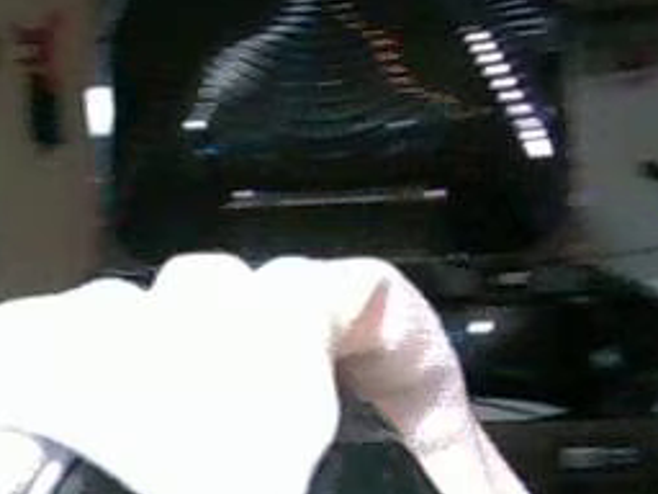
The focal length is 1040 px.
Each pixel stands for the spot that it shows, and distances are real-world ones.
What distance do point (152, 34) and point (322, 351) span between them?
1.037m

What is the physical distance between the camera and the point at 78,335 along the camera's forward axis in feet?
0.284

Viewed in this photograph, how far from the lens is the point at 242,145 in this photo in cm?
106.0

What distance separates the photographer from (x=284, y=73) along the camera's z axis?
3.507 ft

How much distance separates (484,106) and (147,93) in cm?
33.3

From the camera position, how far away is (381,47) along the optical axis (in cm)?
107.3

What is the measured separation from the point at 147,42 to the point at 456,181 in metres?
0.342

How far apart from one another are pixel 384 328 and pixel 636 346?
86.7 centimetres

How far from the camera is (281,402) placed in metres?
0.075

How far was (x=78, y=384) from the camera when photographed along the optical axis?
3.13 inches

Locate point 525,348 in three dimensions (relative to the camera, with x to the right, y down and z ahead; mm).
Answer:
(172, 94, 980)

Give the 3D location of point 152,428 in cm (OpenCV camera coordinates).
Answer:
(-1.3, 1.3, 7.3)

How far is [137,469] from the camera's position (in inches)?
2.70

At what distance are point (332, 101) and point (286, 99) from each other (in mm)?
46

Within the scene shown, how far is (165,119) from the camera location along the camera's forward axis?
1065 mm

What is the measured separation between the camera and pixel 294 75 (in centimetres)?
106.9

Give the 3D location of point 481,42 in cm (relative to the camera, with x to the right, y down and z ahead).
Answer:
(14.2, -19.6, 107.4)

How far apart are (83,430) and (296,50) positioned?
3.349 feet
